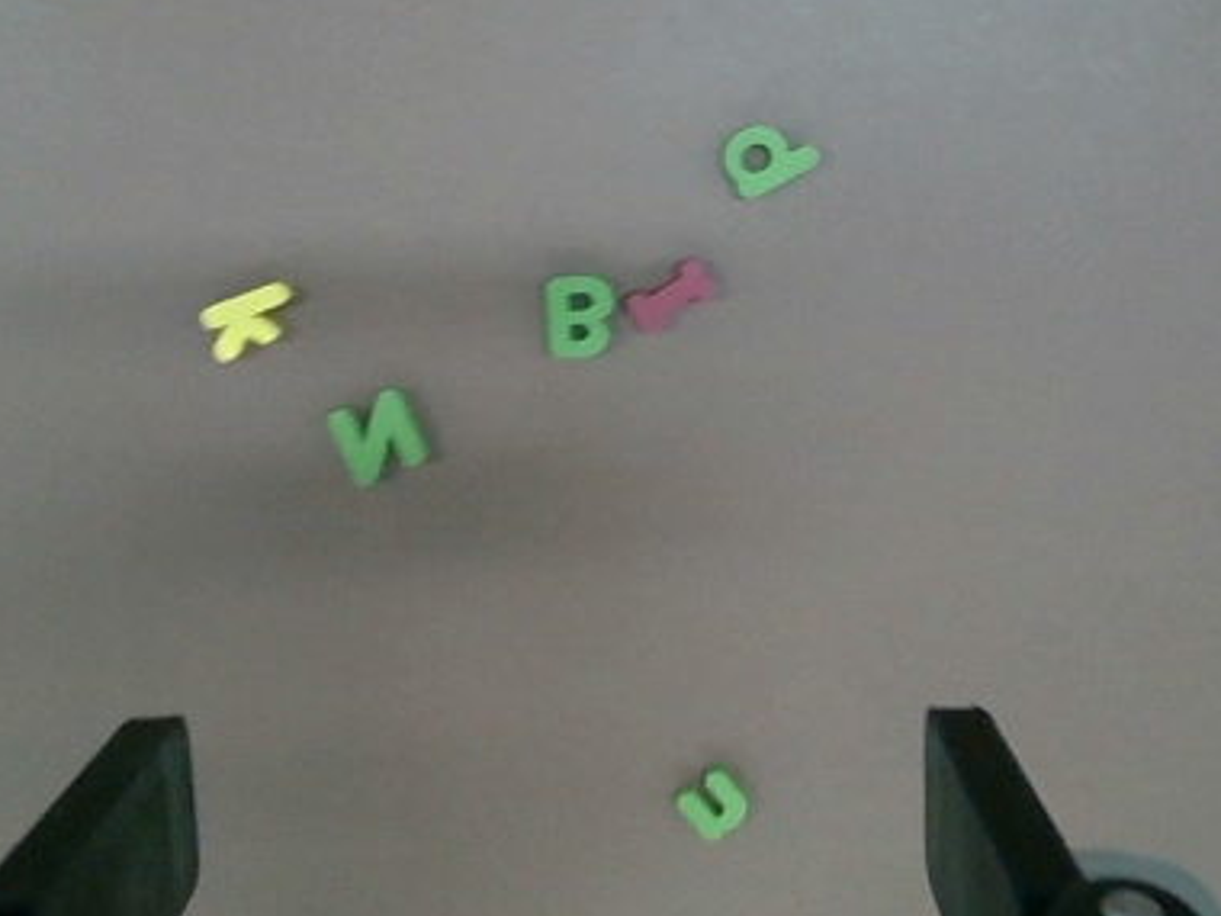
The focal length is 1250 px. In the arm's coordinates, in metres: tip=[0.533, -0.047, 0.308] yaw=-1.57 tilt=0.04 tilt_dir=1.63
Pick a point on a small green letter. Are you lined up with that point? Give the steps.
Small green letter: at (576, 297)
Going straight down, the gripper lands at: (638, 336)
Offset right in the picture ≈ -0.023 m
Offset up in the picture ≈ 0.016 m
Picture right, in the arm's axes = (cos(yaw), sin(yaw)) = (cos(-1.57), sin(-1.57)) = (0.001, -1.000)
Picture up, in the arm's axes = (-sin(yaw), cos(yaw)) = (1.000, 0.001)
Move = offset right * picture right + offset up * picture up = -0.023 * (0.001, -1.000) + 0.016 * (1.000, 0.001) = (0.016, 0.023) m
New position = tip + move = (0.533, -0.047) + (0.016, 0.023) = (0.549, -0.024) m
Length of the move = sqrt(0.016^2 + 0.023^2) = 0.028 m
Lined up (within 0.02 m)? 0.028 >= 0.02, so no
